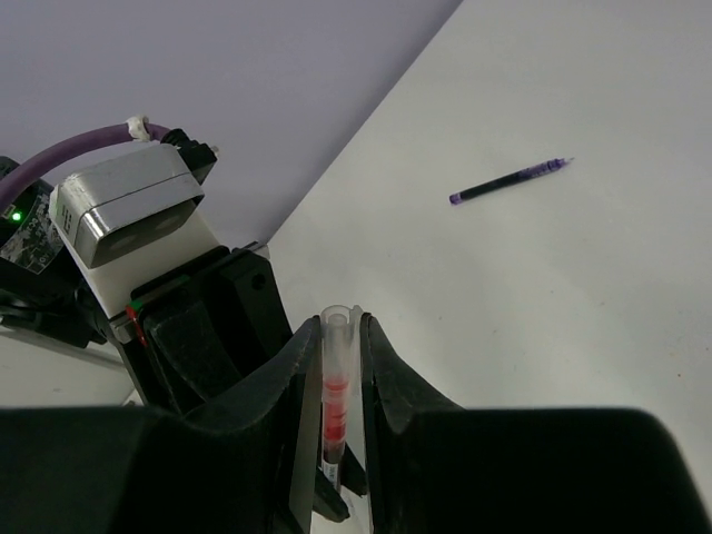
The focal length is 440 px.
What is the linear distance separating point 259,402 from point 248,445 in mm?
32

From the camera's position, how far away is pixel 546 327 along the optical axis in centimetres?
32.2

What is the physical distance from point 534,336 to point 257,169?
0.50 m

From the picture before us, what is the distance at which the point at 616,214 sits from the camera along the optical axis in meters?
0.32

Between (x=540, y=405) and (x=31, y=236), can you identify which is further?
(x=540, y=405)

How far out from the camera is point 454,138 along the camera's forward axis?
49.7 cm

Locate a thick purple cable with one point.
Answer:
[75,148]

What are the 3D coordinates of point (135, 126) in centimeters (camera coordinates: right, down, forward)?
(-8.5, -5.5, 16.6)

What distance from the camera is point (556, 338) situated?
1.028 ft

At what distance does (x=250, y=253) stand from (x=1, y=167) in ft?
0.40

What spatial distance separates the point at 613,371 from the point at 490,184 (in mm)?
208

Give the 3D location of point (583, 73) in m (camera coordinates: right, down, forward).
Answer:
(0.211, -0.184, 0.407)

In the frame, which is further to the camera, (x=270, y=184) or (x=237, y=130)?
(x=270, y=184)

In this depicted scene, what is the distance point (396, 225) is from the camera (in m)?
0.50

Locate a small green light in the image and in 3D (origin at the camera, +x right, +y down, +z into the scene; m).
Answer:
[16, 216], at (-0.151, -0.024, 0.192)

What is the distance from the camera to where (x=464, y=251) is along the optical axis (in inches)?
16.19

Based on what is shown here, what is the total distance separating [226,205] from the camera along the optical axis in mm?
690

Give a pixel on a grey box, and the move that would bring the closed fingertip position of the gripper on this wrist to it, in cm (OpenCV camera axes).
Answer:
(128, 211), offset (-7.3, -3.9, 0.0)

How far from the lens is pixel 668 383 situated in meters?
0.26

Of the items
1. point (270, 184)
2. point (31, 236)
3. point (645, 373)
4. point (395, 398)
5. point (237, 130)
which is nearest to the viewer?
point (395, 398)
